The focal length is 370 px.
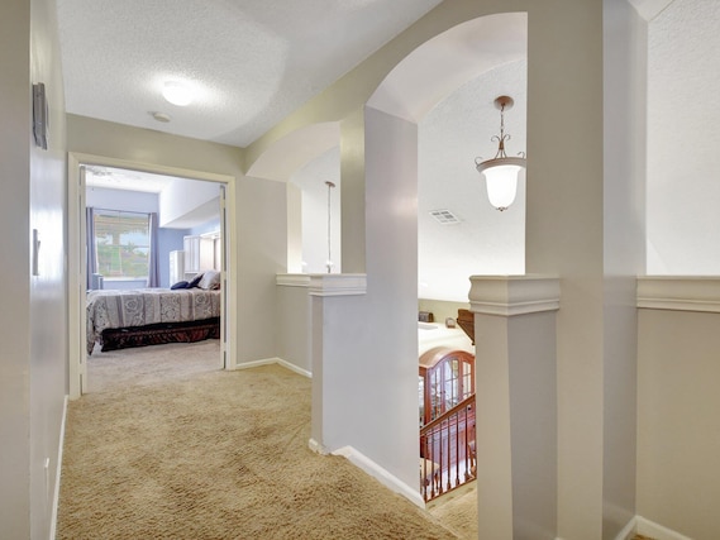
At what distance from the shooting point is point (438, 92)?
2442 millimetres

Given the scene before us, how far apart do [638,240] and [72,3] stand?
2.91 metres

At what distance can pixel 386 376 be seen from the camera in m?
2.44

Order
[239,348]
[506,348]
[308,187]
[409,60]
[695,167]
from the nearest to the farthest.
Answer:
[506,348], [409,60], [695,167], [239,348], [308,187]

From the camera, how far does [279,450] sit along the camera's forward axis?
6.87ft

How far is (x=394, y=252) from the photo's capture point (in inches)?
98.5

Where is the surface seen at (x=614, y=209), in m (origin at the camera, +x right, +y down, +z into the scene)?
(0.94, -0.22, 1.32)

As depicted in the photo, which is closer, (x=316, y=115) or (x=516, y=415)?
(x=516, y=415)

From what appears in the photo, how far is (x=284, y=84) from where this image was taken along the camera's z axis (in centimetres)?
274

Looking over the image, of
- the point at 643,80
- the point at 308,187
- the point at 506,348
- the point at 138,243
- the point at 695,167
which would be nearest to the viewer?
the point at 506,348

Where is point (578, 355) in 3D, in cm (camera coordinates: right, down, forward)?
(82, 32, 133)

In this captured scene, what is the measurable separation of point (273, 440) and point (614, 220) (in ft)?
6.85

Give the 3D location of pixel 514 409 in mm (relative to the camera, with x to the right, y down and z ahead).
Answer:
(536, 481, 1249)

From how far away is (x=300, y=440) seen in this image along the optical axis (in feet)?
7.27

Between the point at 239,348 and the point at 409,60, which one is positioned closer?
the point at 409,60

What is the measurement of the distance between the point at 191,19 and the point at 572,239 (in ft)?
7.30

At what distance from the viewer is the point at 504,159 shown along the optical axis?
2.45 metres

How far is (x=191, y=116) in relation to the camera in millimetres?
3246

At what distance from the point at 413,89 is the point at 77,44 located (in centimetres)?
204

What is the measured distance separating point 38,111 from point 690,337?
219 cm

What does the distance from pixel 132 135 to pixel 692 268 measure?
5515 millimetres

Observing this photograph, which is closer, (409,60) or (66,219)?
(409,60)

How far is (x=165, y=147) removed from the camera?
11.8 ft
